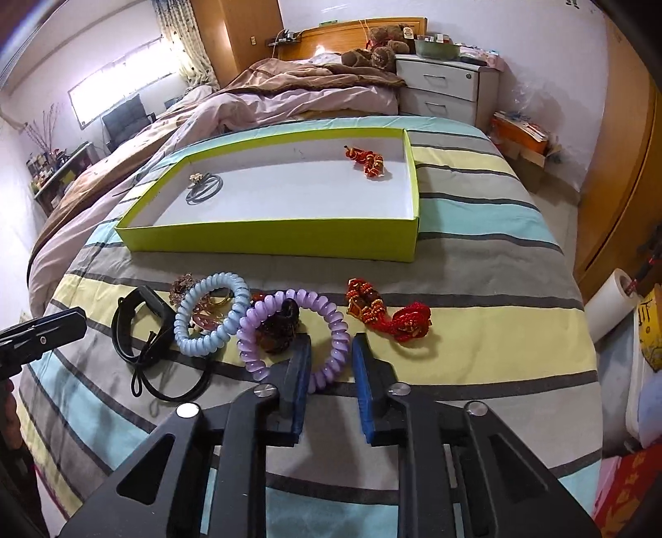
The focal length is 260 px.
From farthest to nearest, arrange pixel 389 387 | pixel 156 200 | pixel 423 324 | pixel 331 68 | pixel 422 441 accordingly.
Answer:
pixel 331 68 → pixel 156 200 → pixel 423 324 → pixel 389 387 → pixel 422 441

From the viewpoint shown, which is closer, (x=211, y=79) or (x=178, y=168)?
(x=178, y=168)

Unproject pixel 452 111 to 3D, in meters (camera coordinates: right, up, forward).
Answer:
(0.535, 0.720, 0.831)

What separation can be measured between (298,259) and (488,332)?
12.5 centimetres

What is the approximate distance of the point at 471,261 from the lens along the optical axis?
144 mm

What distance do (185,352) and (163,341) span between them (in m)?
0.030

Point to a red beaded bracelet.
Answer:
[405,323]

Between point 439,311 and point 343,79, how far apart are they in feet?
3.708

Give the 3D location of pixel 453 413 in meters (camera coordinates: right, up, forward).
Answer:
(0.040, -0.043, 0.066)

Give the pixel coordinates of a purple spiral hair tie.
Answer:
(296, 335)

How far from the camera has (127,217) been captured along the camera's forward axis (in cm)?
20.7

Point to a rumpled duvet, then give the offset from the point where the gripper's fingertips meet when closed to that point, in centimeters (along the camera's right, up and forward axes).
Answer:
[265, 95], offset (-24.1, 72.3, 63.0)

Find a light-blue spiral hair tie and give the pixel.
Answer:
[211, 313]

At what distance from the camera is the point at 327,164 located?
0.794 ft

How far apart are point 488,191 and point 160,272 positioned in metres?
0.296

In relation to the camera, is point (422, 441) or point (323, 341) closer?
point (422, 441)

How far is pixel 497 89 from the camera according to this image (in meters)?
0.819

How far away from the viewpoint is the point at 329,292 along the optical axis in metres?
0.149

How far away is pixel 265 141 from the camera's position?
25.4 centimetres

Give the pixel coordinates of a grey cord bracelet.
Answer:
[204,187]

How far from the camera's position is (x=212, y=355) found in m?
0.132

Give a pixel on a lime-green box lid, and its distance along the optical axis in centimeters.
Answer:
[265, 240], 16.0 centimeters

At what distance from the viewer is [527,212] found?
16.3 cm
